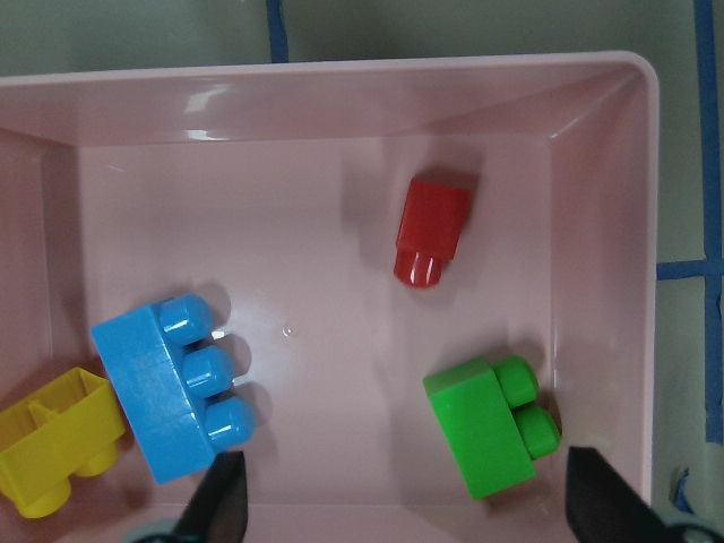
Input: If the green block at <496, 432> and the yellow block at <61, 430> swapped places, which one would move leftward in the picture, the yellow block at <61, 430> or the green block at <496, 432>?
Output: the green block
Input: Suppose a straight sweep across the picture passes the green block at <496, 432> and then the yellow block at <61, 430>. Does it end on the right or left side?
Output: left
